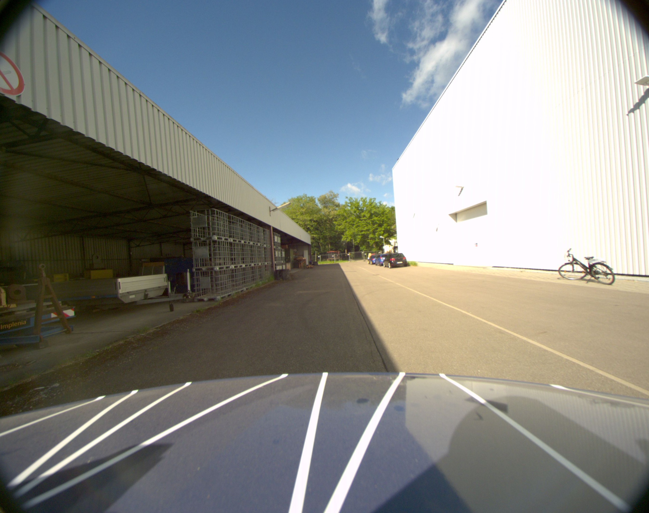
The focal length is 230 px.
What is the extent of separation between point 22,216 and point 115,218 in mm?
3509

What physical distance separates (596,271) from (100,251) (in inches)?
1135

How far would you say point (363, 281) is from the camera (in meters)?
14.2

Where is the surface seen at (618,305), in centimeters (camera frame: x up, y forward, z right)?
(-111, 550, 707)

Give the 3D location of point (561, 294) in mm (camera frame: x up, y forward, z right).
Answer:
(-1094, 6955, 7210)

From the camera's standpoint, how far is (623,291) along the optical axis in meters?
6.66

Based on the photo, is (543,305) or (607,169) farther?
(607,169)

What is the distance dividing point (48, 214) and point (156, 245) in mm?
12688

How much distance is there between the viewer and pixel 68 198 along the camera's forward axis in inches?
404

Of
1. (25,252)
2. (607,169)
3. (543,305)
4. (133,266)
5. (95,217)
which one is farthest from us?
(133,266)

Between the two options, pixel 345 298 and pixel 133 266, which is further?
pixel 133 266

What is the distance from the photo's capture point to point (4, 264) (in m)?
12.5

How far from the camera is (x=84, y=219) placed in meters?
13.0

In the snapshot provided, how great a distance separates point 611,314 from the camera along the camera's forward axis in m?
4.95

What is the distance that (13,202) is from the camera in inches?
387

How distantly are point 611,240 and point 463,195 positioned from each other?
9.87 metres

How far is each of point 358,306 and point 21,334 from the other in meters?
7.23

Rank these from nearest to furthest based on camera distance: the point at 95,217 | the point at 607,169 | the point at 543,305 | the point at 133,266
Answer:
1. the point at 543,305
2. the point at 607,169
3. the point at 95,217
4. the point at 133,266

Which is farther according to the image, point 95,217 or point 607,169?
point 95,217

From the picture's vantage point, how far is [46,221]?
1261 centimetres

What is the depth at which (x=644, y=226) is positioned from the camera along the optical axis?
7.27m

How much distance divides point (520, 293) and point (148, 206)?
17.6m

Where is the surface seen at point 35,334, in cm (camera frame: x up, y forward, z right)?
(-124, 374, -476)
